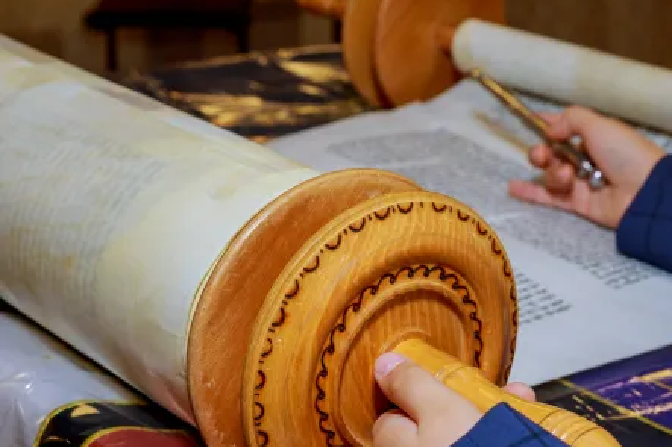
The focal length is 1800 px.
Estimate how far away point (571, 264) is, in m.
1.476
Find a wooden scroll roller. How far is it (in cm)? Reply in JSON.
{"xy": [369, 315], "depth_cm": 102.8}
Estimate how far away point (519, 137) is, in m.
1.831
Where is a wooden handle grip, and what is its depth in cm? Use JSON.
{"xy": [530, 409], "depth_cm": 101.6}
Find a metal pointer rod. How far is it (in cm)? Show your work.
Location: (540, 129)
Edges: (474, 68), (604, 185)
Span in the image = √((604 − 474)² + (185 − 68)²) = 175 px
Actual span ≈ 15.9 cm
Depth = focal length × actual span / span in the image = 1800 × 15.9 / 175 = 163.5 cm
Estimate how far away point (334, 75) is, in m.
2.135
